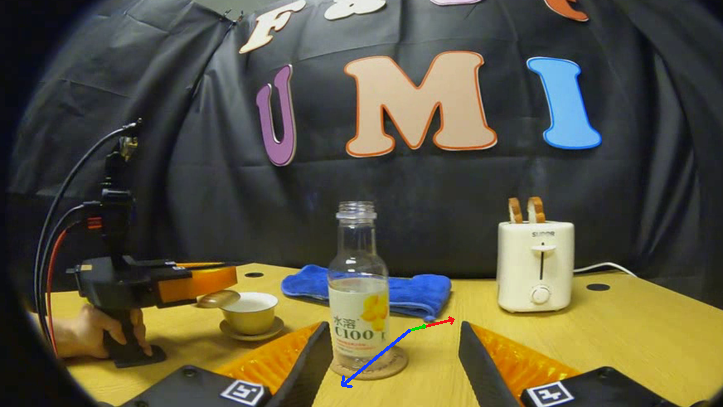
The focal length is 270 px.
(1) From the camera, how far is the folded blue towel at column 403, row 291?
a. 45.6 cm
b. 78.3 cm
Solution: a. 45.6 cm
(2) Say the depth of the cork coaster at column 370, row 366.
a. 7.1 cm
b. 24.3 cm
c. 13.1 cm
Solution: b. 24.3 cm
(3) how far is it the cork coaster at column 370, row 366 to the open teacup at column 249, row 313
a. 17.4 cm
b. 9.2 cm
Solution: a. 17.4 cm
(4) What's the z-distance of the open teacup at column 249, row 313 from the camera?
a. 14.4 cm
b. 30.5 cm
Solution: b. 30.5 cm
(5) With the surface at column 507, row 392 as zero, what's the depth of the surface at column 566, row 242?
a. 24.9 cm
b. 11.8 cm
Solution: a. 24.9 cm
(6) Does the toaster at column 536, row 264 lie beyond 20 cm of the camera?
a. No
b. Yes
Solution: b. Yes
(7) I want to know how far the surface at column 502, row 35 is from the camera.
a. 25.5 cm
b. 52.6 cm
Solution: b. 52.6 cm
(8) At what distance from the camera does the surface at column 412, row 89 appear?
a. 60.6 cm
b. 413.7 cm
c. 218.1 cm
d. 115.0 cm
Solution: a. 60.6 cm
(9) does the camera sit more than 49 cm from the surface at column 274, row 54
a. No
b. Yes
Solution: b. Yes
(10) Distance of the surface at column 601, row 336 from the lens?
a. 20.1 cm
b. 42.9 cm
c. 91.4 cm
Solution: a. 20.1 cm
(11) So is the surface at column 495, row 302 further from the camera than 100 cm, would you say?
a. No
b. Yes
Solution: a. No
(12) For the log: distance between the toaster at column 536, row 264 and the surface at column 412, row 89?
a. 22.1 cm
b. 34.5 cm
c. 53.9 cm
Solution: c. 53.9 cm
